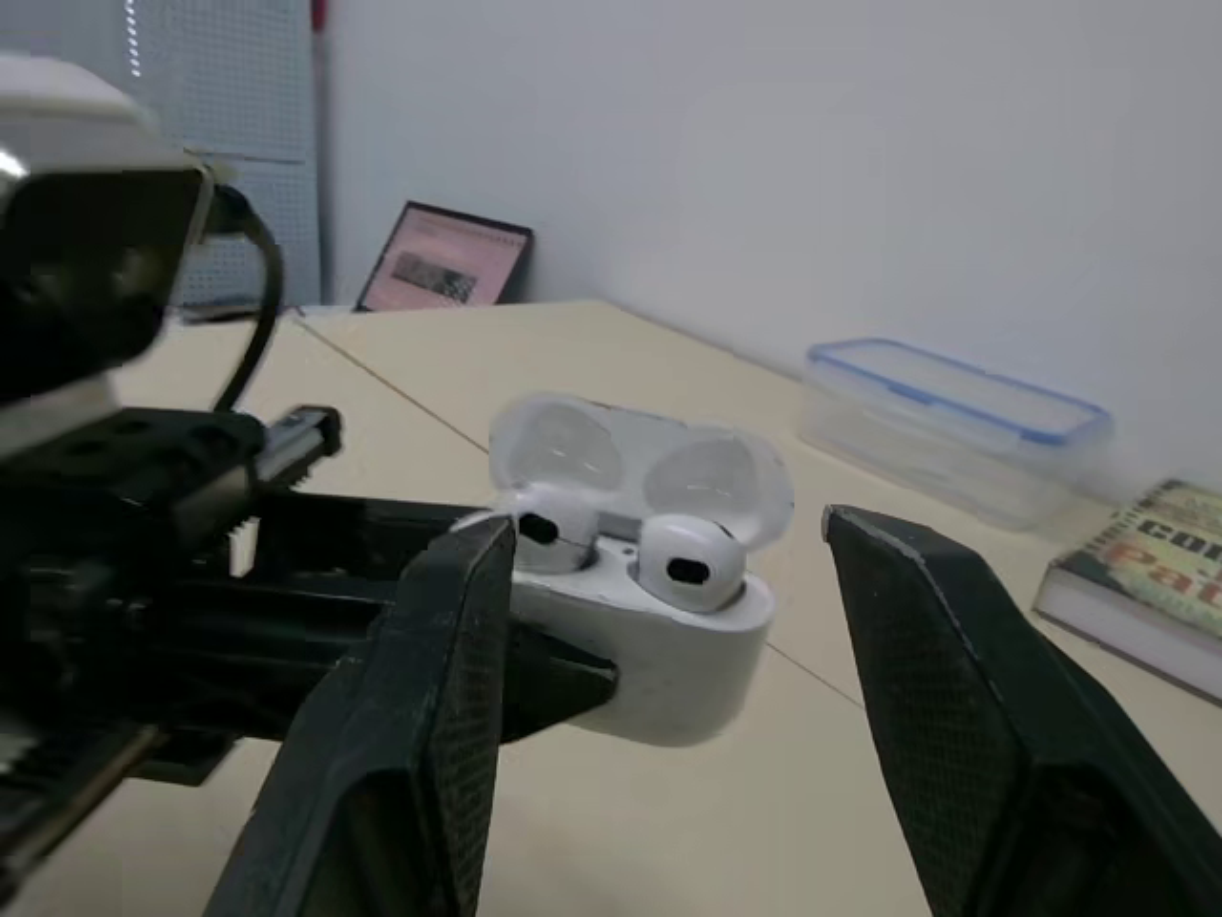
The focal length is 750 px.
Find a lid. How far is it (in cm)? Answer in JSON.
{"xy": [638, 463], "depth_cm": 12.3}
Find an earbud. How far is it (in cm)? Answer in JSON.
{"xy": [690, 562], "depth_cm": 11.4}
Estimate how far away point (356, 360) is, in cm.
62.8
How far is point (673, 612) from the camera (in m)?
0.112
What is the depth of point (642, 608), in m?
0.111
